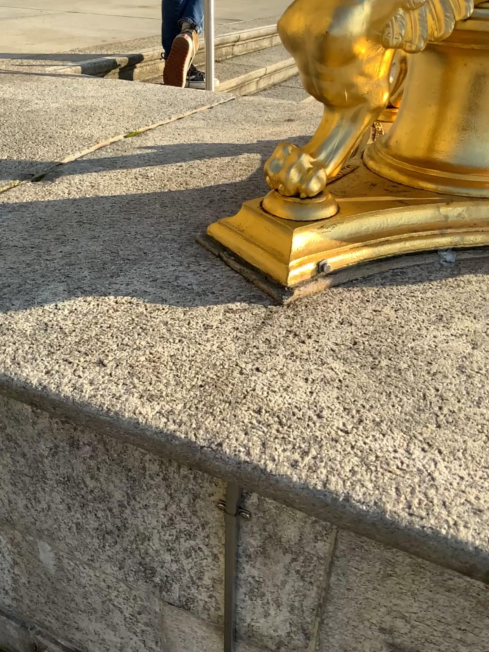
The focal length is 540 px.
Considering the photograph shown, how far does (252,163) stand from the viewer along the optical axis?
1.12 m

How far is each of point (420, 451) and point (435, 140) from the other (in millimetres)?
554

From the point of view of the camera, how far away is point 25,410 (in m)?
0.82

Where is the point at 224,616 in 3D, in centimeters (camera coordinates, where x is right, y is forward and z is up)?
(-3, 88, -48)

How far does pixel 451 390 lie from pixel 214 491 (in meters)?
0.34

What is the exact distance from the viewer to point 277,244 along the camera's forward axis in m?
0.73

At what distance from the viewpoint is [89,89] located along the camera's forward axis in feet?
5.63

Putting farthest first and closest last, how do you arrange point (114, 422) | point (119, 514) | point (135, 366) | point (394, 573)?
point (119, 514) → point (394, 573) → point (135, 366) → point (114, 422)

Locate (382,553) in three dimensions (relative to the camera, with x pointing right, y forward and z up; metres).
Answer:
(0.17, 0.64, -0.28)

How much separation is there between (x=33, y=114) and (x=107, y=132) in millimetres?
267

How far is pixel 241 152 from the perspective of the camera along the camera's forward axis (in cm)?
119

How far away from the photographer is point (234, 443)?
19.7 inches

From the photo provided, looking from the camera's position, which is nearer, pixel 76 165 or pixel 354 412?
pixel 354 412

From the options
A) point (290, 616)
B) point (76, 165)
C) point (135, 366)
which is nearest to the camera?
point (135, 366)

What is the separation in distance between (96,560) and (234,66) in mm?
3441

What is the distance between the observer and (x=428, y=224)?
2.62 feet

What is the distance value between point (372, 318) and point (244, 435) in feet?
0.83

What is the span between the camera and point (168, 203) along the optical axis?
94 centimetres

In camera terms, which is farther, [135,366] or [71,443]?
[71,443]

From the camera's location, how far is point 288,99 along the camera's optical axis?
1.66 metres

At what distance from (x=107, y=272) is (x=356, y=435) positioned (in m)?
0.42

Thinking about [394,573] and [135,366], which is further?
[394,573]

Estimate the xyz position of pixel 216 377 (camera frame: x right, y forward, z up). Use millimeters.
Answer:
(-29, 577, -62)
